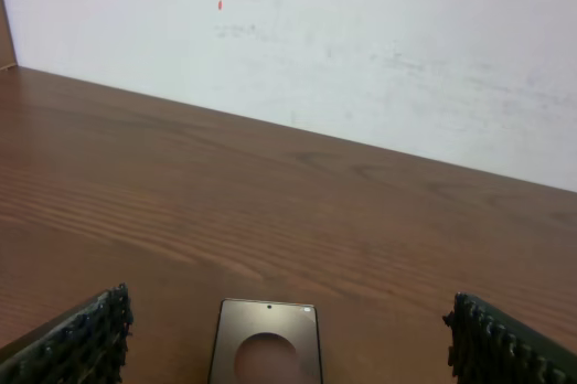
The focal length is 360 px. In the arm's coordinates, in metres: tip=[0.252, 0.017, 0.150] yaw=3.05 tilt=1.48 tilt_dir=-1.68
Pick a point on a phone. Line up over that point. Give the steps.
Phone: at (267, 338)
Going straight down, the gripper lands: below the image
Offset right in the image ≈ 0.009 m
Offset up in the image ≈ 0.107 m
Image right, in the arm's axes = (cos(yaw), sin(yaw)) = (cos(3.05), sin(3.05)) = (-0.996, 0.091)
Image up, in the arm's axes = (-sin(yaw), cos(yaw)) = (-0.091, -0.996)
Move = offset right · image right + offset up · image up = 0.009 · (-0.996, 0.091) + 0.107 · (-0.091, -0.996) = (-0.019, -0.106) m
Goal = tip + move = (0.252, 0.017) + (-0.019, -0.106) = (0.233, -0.089) m
Length of the move = √((-0.019)² + (-0.106)²) = 0.108 m
Lined up to begin with (within 0.02 m)? 0.108 ≥ 0.02, so no
